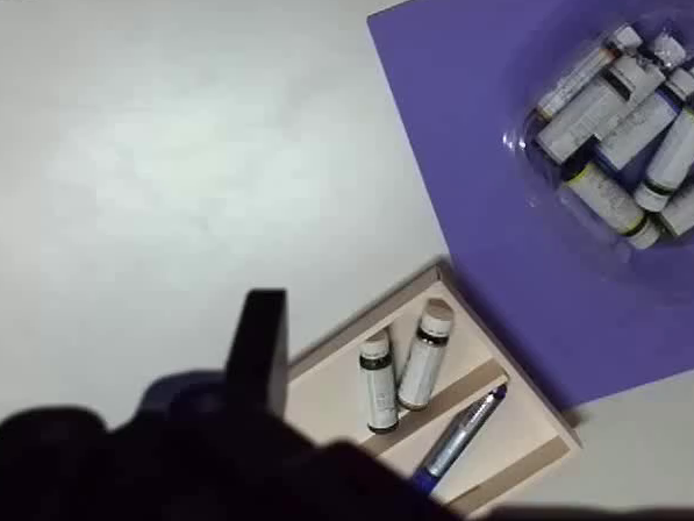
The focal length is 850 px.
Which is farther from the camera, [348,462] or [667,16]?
[667,16]

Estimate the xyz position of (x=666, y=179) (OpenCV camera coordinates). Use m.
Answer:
(0.207, -0.053, 0.548)

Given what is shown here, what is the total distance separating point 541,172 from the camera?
57.4 centimetres

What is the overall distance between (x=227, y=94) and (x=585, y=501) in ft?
1.405

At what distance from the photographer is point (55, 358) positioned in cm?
64.3

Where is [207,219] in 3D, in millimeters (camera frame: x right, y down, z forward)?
(-98, -29, 598)

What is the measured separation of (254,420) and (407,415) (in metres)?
0.549

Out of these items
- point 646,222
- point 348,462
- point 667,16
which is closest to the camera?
point 348,462

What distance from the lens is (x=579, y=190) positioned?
0.563 metres

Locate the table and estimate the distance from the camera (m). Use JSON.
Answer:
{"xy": [137, 157], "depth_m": 0.582}

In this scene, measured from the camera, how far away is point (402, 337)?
620 millimetres

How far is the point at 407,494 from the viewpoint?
9.2 centimetres

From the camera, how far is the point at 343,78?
560 mm

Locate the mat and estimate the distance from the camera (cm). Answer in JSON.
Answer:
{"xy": [467, 121], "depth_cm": 56.9}

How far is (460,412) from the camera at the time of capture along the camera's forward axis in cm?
65.3

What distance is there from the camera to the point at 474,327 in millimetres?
601

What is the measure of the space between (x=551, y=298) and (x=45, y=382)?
0.382 m

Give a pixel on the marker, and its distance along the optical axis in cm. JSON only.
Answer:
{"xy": [463, 435], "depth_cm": 64.2}

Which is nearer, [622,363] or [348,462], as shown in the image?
[348,462]

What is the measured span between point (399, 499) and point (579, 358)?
0.575m
